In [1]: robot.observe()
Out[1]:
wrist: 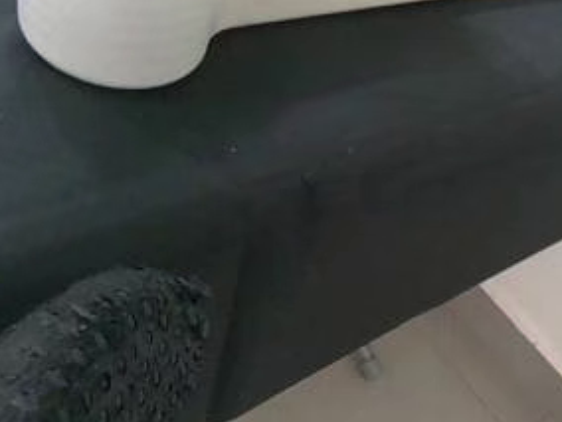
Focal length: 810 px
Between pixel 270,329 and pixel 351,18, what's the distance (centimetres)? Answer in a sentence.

The real-world distance between pixel 270,329 and pixel 351,18 is approximately 12.6 centimeters.

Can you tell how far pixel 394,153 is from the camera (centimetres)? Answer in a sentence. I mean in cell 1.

The distance between the lens and pixel 394,153 is 27.2 centimeters.

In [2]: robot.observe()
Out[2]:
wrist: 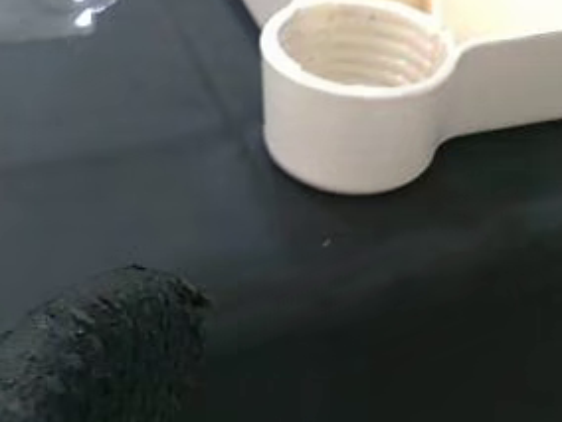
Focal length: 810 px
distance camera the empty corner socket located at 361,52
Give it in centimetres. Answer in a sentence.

The distance between the camera and the empty corner socket located at 361,52 comes out to 27.1 centimeters.

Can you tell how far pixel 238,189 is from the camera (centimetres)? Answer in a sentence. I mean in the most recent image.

The distance from the camera to pixel 238,189 is 25.8 centimeters.

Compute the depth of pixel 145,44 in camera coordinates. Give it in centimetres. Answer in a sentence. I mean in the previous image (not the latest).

In camera coordinates, pixel 145,44 has a depth of 24.2 centimeters.

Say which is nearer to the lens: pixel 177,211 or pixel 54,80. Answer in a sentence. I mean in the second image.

Comparing pixel 177,211 and pixel 54,80, the smaller distance from the camera belongs to pixel 177,211.

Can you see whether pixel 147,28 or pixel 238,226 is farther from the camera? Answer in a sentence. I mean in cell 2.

Of pixel 147,28 and pixel 238,226, the camera is farther from pixel 147,28.

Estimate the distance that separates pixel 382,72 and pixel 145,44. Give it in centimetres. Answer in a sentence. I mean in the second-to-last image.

The Euclidean distance from pixel 382,72 to pixel 145,44 measures 9.6 centimeters.

